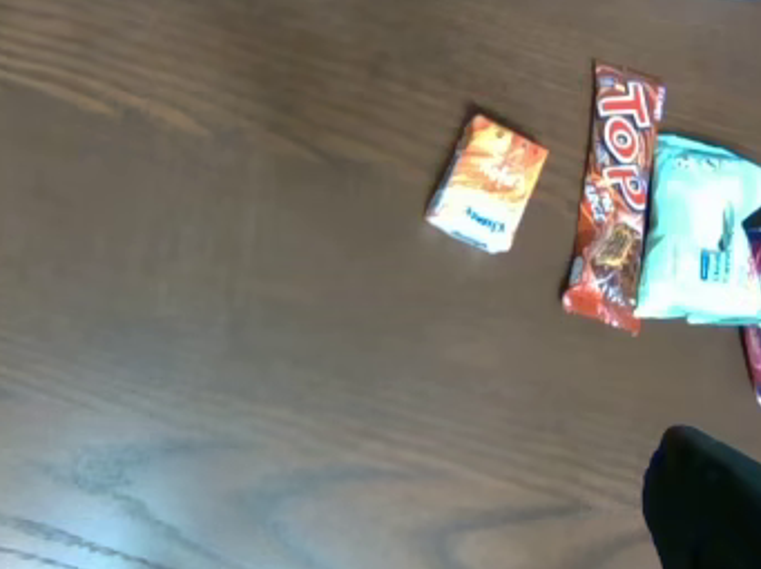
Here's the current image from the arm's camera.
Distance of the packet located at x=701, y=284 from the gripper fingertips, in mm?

435

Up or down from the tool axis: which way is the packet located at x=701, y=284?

down

